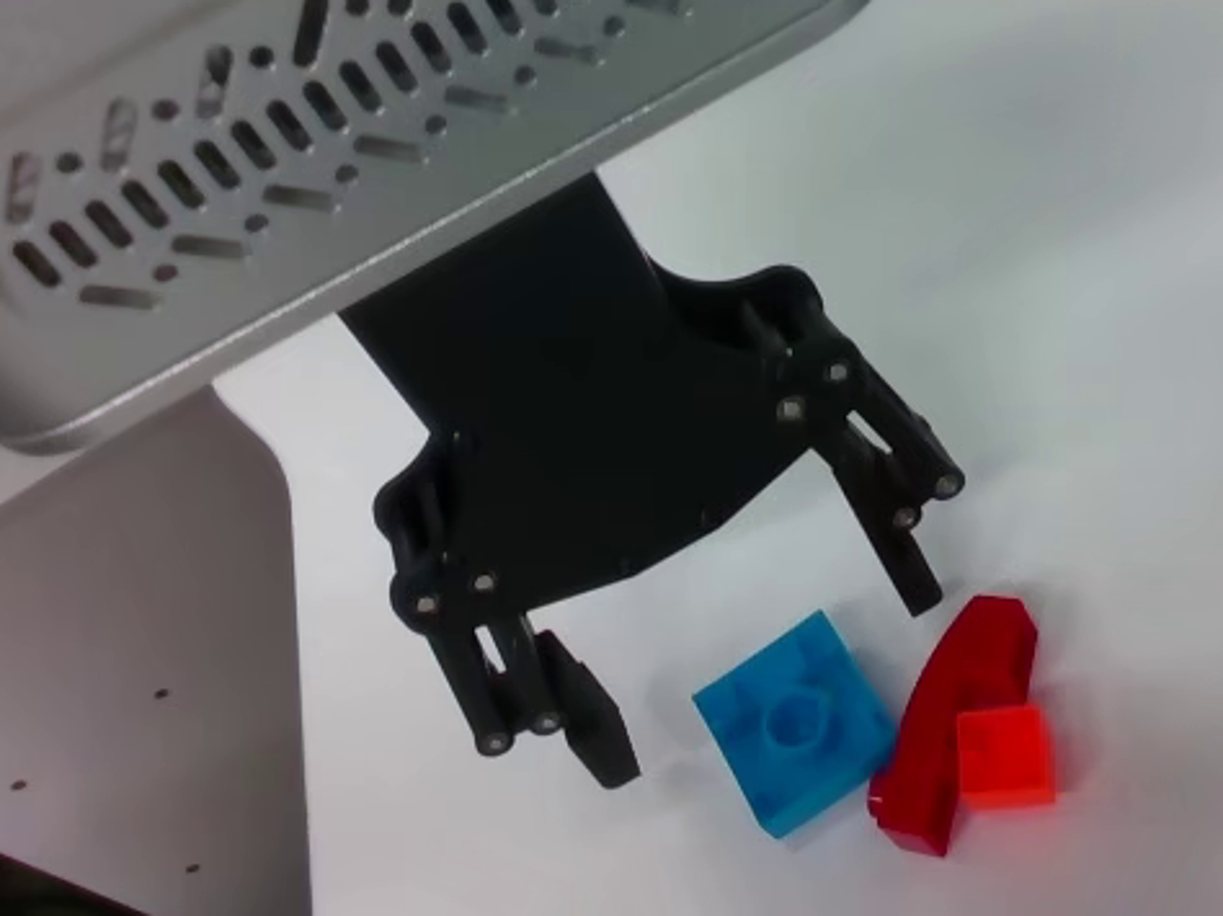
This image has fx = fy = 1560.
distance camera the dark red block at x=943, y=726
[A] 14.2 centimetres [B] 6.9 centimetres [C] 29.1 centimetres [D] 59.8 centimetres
C
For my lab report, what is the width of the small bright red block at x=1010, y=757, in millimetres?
17 millimetres
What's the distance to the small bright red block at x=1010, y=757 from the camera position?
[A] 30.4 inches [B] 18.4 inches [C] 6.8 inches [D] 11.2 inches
D
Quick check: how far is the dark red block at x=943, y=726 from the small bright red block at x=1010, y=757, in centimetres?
1.3 centimetres
